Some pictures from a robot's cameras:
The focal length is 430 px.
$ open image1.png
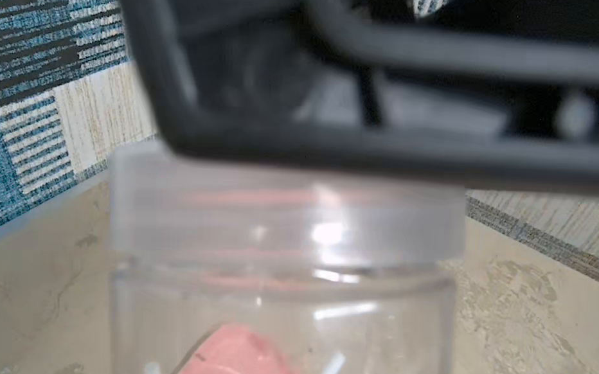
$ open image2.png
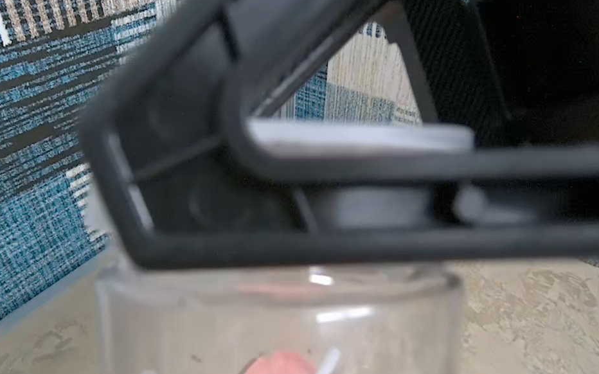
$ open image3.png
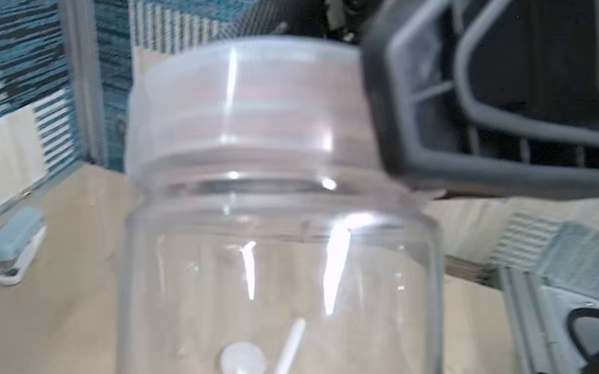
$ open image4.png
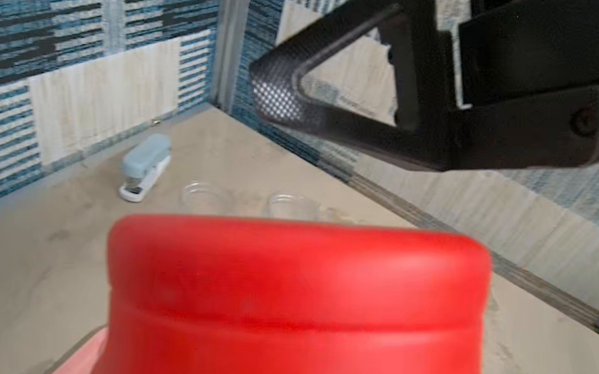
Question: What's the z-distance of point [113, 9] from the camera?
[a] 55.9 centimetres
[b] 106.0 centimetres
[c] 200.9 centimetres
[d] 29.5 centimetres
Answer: a

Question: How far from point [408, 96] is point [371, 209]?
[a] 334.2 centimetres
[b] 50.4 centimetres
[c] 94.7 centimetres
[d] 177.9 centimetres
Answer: b

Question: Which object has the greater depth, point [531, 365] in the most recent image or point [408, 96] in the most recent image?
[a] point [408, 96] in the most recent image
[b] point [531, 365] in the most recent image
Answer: b

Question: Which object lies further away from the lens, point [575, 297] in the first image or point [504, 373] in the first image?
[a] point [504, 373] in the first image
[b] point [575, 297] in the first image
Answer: b

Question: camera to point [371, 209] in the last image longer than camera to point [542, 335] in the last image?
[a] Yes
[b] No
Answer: a

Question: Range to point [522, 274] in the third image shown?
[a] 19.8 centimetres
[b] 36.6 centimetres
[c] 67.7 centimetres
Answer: c

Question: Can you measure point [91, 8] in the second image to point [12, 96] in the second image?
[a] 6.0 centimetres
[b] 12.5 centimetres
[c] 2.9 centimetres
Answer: b

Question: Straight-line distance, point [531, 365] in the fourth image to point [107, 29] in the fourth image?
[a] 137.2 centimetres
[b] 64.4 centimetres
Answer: b

